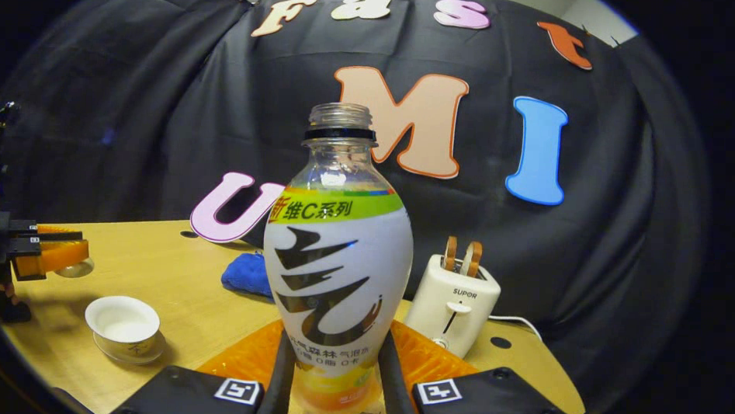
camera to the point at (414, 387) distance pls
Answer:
Somewhere near 67 mm.
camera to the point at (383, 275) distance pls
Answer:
Somewhere near 83 mm.
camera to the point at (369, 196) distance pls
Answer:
Somewhere near 86 mm.
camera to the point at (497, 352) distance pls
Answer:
Somewhere near 381 mm.
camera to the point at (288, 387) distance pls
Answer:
Somewhere near 71 mm.
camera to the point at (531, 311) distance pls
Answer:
Somewhere near 494 mm.
